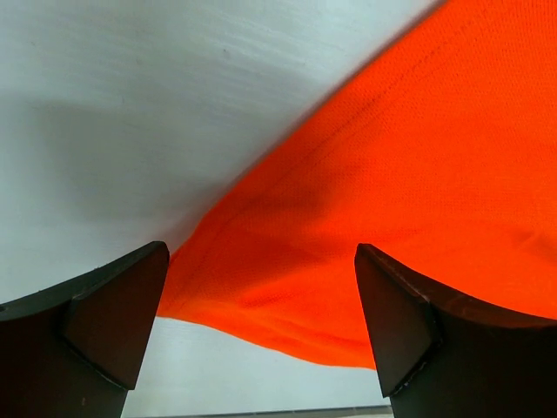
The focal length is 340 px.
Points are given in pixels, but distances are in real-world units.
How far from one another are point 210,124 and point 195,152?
15 millimetres

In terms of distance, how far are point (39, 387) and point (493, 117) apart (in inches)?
7.51

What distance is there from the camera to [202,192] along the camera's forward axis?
0.538ft

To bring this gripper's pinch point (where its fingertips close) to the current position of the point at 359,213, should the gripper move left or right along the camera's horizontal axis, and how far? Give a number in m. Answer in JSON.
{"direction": "right", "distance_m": 0.052}

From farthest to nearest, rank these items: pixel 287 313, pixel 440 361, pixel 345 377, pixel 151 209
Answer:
1. pixel 345 377
2. pixel 287 313
3. pixel 151 209
4. pixel 440 361

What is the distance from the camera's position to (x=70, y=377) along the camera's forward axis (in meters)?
0.08

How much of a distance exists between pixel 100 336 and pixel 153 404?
0.29 meters

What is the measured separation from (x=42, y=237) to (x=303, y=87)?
0.14 m

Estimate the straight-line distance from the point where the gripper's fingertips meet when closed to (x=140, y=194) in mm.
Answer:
62

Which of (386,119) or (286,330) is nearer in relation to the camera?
(386,119)

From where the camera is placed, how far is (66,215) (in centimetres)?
16.1

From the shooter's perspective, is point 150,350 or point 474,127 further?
point 150,350

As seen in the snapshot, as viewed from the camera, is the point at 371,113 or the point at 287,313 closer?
the point at 371,113

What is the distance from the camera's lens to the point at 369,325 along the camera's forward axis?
13.0 centimetres

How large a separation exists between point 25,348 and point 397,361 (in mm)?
94

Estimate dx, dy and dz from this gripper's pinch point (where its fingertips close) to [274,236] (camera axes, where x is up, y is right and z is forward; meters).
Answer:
(0.004, 0.007, 0.036)

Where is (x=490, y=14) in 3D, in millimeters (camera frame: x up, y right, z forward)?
(72, 80, 123)

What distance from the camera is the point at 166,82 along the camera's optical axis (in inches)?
4.95

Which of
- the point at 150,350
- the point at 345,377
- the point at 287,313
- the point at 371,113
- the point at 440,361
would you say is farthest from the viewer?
the point at 345,377

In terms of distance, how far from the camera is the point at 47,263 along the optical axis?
0.591 ft

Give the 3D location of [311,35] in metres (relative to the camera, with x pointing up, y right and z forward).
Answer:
(0.064, 0.014, 0.122)

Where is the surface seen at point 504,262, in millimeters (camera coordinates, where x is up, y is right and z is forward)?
(-36, 167, 243)

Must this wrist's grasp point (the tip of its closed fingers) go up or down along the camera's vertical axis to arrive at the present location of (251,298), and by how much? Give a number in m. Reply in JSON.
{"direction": "down", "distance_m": 0.035}

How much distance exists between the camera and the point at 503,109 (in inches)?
6.02

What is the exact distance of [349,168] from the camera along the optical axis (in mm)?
163

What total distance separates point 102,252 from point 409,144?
0.16m

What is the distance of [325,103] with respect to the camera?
0.14m
